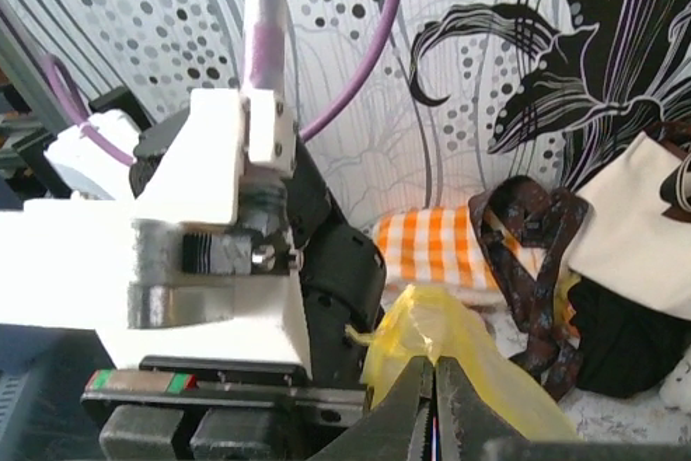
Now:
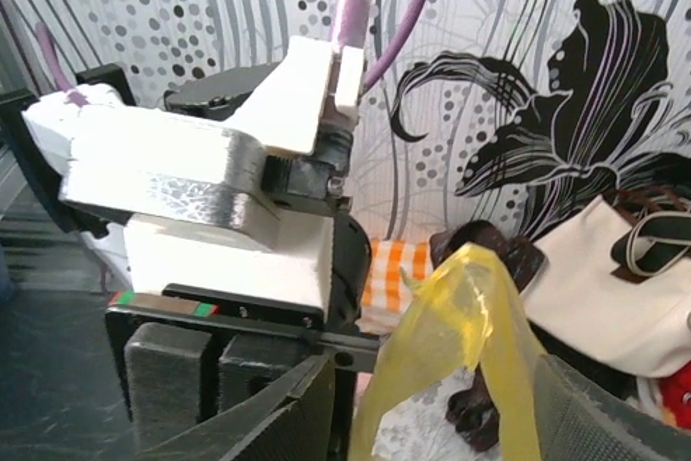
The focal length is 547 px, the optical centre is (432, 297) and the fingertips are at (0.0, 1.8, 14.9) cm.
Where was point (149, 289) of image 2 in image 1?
[127, 363]
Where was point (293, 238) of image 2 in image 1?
[252, 300]
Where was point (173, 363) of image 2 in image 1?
[146, 449]
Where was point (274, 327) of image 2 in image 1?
[251, 393]
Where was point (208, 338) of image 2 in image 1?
[179, 417]
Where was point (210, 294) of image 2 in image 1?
[185, 364]
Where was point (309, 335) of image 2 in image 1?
[285, 400]
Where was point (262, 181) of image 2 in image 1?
[182, 265]
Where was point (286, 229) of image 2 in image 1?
[242, 291]
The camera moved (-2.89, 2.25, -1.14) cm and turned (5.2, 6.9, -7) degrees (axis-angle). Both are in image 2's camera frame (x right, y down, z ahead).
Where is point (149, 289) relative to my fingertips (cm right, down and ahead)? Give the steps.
In image 1: (127, 363)
Lens distortion: small
With the camera's turn undone = (127, 363) rotated by (-5.2, -6.9, 7) degrees = (20, 376)
Disparity in x = 20 − 149 = -129 px
Pixels from centre = 20 − 432 = -412 px
Depth = (focal length × move right − pixels from centre × move ahead) / disparity = (547 × (-2.89) − (-412) × (-1.14)) / (-129) = (-1580.83 − 469.68) / (-129) = -2050.51 / (-129) = 15.9 cm
Right of the camera = (x − centre x) × depth / focal length = (149 − 432) × 15.9 / 547 = -8.2 cm
Down from the camera = (y − centre y) × depth / focal length = (289 − 297) × 15.9 / 547 = -0.2 cm
Offset = (right, down, depth) − fingertips = (-8.2, -0.2, 15.9) − (0.0, 1.8, 14.9) = (-8.2, -2.0, 1.0) cm
Between the fingers? no
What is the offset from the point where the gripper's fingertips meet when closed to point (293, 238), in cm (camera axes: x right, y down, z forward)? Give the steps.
In image 1: (252, 300)
Lens distortion: small
With the camera's turn undone = (252, 300) rotated by (-5.2, -6.9, 7) degrees = (173, 324)
Disparity in x = 173 − 293 = -120 px
Pixels from centre = 173 − 432 = -259 px
Depth = (focal length × move right − pixels from centre × move ahead) / disparity = (547 × (-2.89) − (-259) × (-1.14)) / (-120) = (-1580.83 − 295.26) / (-120) = -1876.09 / (-120) = 15.6 cm
Right of the camera = (x − centre x) × depth / focal length = (293 − 432) × 15.6 / 547 = -4.0 cm
Down from the camera = (y − centre y) × depth / focal length = (238 − 297) × 15.6 / 547 = -1.7 cm
Offset = (right, down, depth) − fingertips = (-4.0, -1.7, 15.6) − (0.0, 1.8, 14.9) = (-4.0, -3.5, 0.7) cm
Between the fingers? no
